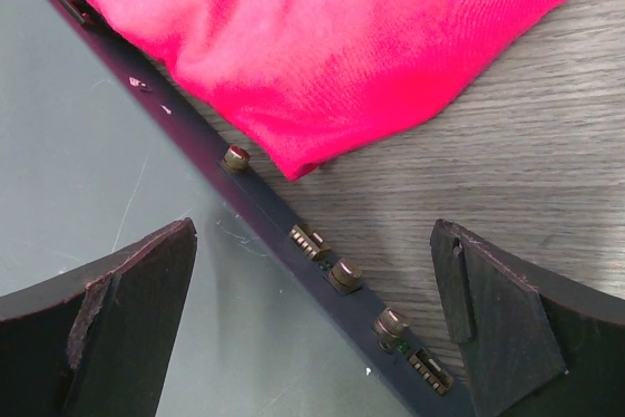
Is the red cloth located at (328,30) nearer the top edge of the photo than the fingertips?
yes

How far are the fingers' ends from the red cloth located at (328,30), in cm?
7.9

